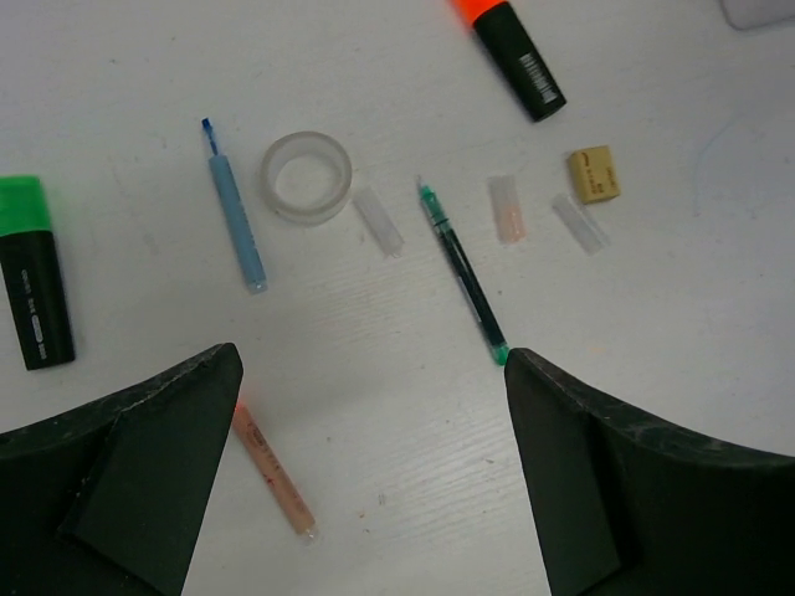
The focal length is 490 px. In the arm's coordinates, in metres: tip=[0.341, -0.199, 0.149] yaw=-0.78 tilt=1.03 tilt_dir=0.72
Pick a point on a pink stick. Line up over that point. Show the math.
Pink stick: pixel (275, 469)
Going straight down, the gripper lands at: (352, 364)
Error right in the image ≈ -0.041 m
Error up in the image ≈ -0.058 m
Image right, in the arm's axes = (cos(yaw), sin(yaw)) = (cos(-0.78), sin(-0.78)) = (0.711, -0.703)
Image up, in the arm's axes = (-sin(yaw), cos(yaw)) = (0.703, 0.711)
Move = error right × image right + error up × image up = -0.041 × (0.711, -0.703) + (-0.058) × (0.703, 0.711) = (-0.070, -0.012) m
New position = tip + move = (0.341, -0.199) + (-0.070, -0.012) = (0.271, -0.211) m
Distance to move = √((-0.070)² + (-0.012)²) = 0.071 m
Lined up already (within 0.02 m)? 0.071 ≥ 0.02, so no
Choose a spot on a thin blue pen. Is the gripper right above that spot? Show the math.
Thin blue pen: pixel (234, 205)
Going straight down, the gripper lands at: (352, 364)
Error right in the image ≈ -0.069 m
Error up in the image ≈ 0.089 m
Image right, in the arm's axes = (cos(yaw), sin(yaw)) = (cos(-0.78), sin(-0.78)) = (0.711, -0.703)
Image up, in the arm's axes = (-sin(yaw), cos(yaw)) = (0.703, 0.711)
Move = error right × image right + error up × image up = -0.069 × (0.711, -0.703) + 0.089 × (0.703, 0.711) = (0.014, 0.112) m
New position = tip + move = (0.341, -0.199) + (0.014, 0.112) = (0.355, -0.087) m
Distance to move = √(0.014² + 0.112²) = 0.113 m
Lined up (within 0.02 m)? 0.113 ≥ 0.02, so no
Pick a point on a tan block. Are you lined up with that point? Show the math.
Tan block: pixel (590, 171)
Going straight down, the gripper lands at: (352, 364)
Error right in the image ≈ 0.142 m
Error up in the image ≈ 0.118 m
Image right, in the arm's axes = (cos(yaw), sin(yaw)) = (cos(-0.78), sin(-0.78)) = (0.711, -0.703)
Image up, in the arm's axes = (-sin(yaw), cos(yaw)) = (0.703, 0.711)
Move = error right × image right + error up × image up = 0.142 × (0.711, -0.703) + 0.118 × (0.703, 0.711) = (0.184, -0.016) m
New position = tip + move = (0.341, -0.199) + (0.184, -0.016) = (0.525, -0.215) m
Distance to move = √(0.184² + (-0.016)²) = 0.185 m
Lined up (within 0.02 m)? 0.185 ≥ 0.02, so no
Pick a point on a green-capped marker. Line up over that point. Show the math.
Green-capped marker: pixel (34, 289)
Going straight down, the gripper lands at: (352, 364)
Error right in the image ≈ -0.171 m
Error up in the image ≈ 0.038 m
Image right, in the arm's axes = (cos(yaw), sin(yaw)) = (cos(-0.78), sin(-0.78)) = (0.711, -0.703)
Image up, in the arm's axes = (-sin(yaw), cos(yaw)) = (0.703, 0.711)
Move = error right × image right + error up × image up = -0.171 × (0.711, -0.703) + 0.038 × (0.703, 0.711) = (-0.095, 0.147) m
New position = tip + move = (0.341, -0.199) + (-0.095, 0.147) = (0.246, -0.052) m
Distance to move = √((-0.095)² + 0.147²) = 0.175 m
Lined up already (within 0.02 m)? 0.175 ≥ 0.02, so no
